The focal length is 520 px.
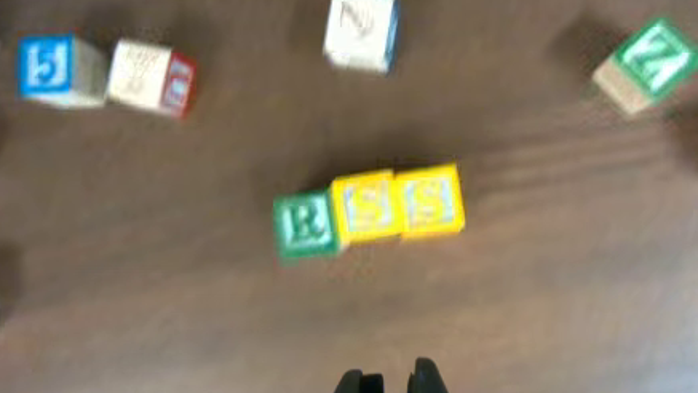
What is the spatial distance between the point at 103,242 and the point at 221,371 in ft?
0.334

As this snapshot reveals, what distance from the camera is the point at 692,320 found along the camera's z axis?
0.252 m

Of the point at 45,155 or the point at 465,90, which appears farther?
the point at 45,155

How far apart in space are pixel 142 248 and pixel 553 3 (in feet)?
0.868

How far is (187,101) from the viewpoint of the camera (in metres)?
0.302

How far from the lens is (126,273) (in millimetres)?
303

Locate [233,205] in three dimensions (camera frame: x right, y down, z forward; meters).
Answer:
(-0.064, 0.005, 0.295)

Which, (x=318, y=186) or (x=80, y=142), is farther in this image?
(x=80, y=142)

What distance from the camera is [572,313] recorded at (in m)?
0.262

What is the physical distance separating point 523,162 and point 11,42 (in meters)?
0.309

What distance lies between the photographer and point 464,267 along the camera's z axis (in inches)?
10.73

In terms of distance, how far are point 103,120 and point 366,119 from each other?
0.155 meters

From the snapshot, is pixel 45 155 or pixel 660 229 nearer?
pixel 660 229

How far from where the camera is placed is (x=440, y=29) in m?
0.283

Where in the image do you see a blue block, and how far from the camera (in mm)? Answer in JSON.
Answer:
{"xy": [50, 66], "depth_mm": 284}

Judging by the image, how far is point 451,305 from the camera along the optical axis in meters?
0.272

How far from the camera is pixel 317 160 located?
28.9cm

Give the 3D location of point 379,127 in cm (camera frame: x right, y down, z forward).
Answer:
(1.7, -3.8, 28.5)
